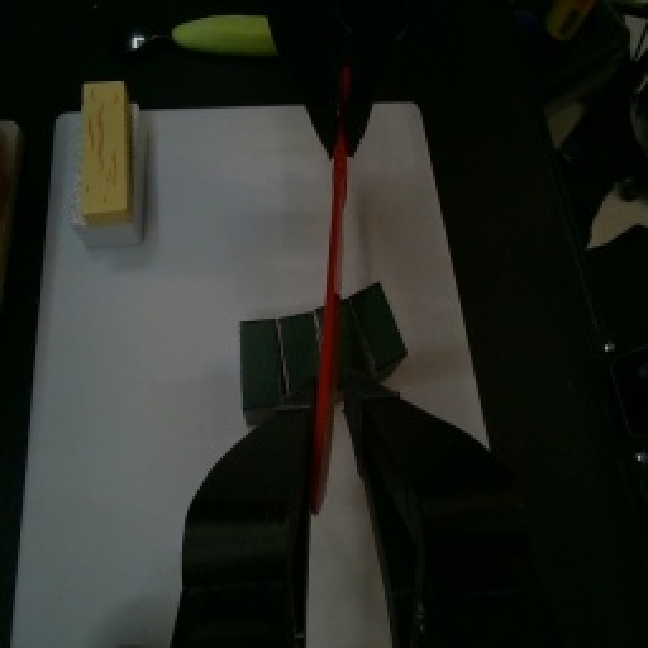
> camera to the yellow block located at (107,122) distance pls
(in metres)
0.268 m
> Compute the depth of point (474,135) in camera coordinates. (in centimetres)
33.8 cm
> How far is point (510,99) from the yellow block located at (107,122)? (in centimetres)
32.9 cm
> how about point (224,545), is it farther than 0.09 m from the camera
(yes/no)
no
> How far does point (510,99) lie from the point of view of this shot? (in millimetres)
352 mm
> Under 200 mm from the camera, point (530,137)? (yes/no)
no
